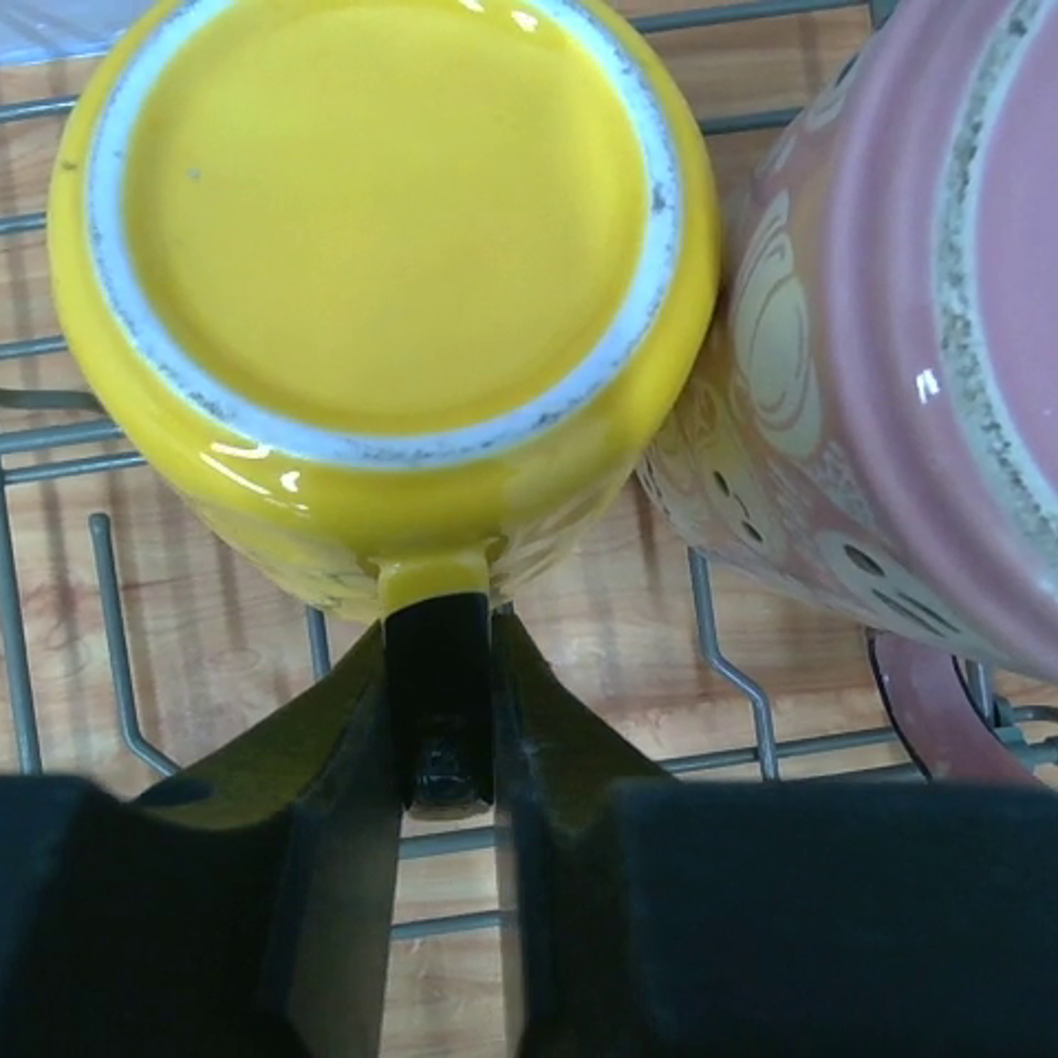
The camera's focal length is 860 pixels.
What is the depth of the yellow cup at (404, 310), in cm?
9.9
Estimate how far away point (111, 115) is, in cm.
9.7
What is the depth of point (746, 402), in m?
0.104
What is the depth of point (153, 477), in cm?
22.8
